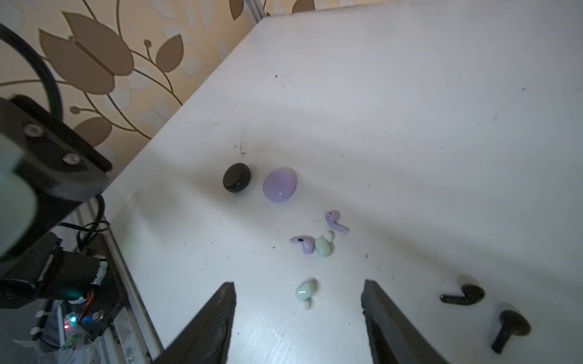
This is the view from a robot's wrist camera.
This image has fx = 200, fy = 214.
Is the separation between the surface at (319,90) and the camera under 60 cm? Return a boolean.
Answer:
True
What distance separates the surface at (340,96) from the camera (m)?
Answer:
Roughly 0.361 m
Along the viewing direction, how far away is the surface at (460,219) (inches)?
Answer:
Roughly 8.1 in
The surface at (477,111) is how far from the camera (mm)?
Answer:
Roughly 254 mm
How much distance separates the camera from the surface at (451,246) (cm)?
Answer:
Roughly 19.8 cm
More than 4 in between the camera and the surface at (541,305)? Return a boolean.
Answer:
True
